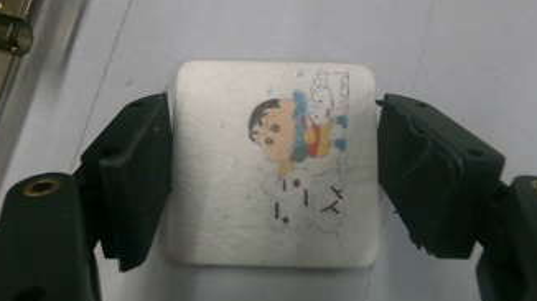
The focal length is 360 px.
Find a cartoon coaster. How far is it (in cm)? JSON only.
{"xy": [272, 204], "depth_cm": 8.9}
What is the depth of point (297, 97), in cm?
9.1
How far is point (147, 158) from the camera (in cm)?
7.6
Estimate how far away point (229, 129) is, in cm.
9.1
